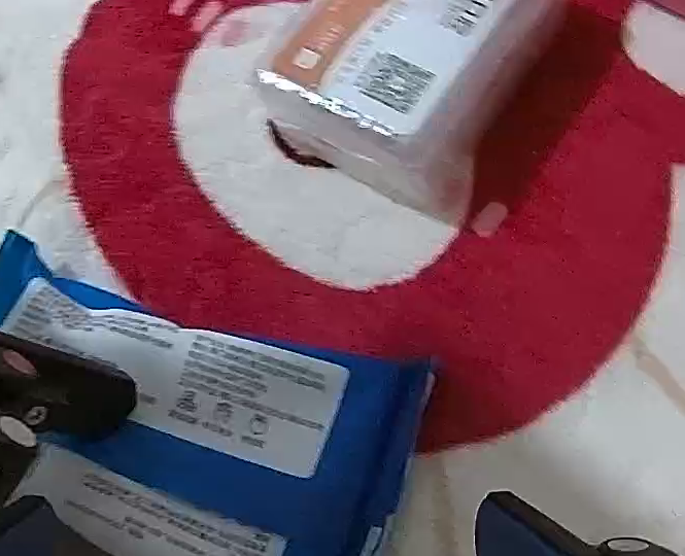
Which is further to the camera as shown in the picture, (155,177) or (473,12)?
(155,177)

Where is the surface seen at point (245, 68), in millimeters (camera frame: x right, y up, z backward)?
(-31, 69, -245)

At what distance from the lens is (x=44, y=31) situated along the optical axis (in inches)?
11.03

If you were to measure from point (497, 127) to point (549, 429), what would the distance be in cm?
8.9

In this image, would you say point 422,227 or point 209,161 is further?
point 209,161

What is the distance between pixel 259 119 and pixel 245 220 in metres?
0.037

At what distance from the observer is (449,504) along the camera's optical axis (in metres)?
0.177

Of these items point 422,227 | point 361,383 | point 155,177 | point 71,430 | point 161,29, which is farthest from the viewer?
point 161,29

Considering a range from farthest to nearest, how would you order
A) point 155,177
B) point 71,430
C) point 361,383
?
1. point 155,177
2. point 361,383
3. point 71,430

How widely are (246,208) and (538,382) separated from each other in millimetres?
96

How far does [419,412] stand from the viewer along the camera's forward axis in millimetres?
183

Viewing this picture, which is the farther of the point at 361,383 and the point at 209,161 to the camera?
the point at 209,161

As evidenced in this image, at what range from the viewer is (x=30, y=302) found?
189 mm

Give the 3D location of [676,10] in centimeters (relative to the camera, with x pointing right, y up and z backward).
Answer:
(10.8, 8.6, -22.0)

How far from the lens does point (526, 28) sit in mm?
202

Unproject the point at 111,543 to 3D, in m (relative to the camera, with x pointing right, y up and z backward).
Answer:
(-0.052, -0.060, -0.162)

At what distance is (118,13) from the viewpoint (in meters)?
0.270

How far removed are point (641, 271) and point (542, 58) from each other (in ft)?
0.245

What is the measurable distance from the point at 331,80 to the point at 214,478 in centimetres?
10.6

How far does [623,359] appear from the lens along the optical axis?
184 millimetres

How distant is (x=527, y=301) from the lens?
0.196 m

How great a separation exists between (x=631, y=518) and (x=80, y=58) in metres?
0.232

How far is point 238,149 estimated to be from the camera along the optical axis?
23.2 centimetres
